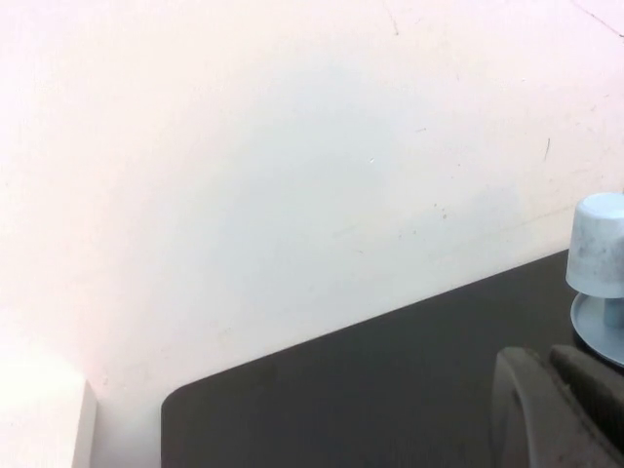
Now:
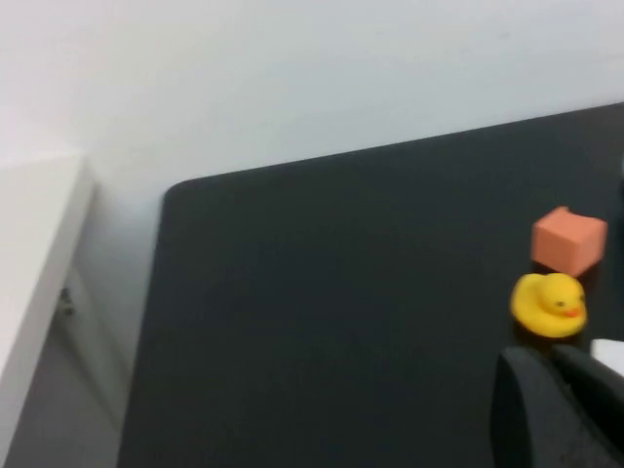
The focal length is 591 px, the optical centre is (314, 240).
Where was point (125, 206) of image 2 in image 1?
[126, 419]
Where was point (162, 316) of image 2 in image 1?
out of view
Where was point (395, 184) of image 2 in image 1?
[380, 362]
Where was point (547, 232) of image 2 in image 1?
hidden
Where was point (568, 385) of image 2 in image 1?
on the gripper
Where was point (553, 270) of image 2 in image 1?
hidden
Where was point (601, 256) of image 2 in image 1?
hidden
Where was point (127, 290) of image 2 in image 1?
out of view
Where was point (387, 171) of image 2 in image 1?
[370, 348]
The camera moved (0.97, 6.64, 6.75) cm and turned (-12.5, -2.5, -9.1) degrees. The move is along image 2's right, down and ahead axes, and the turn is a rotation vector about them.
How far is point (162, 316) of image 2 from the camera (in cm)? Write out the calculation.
Match in image 1: out of view, so can't triangulate
Estimated depth ~ 54.3 cm
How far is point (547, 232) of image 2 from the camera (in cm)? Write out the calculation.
Match in image 1: hidden, so can't triangulate
Estimated depth ~ 51.6 cm
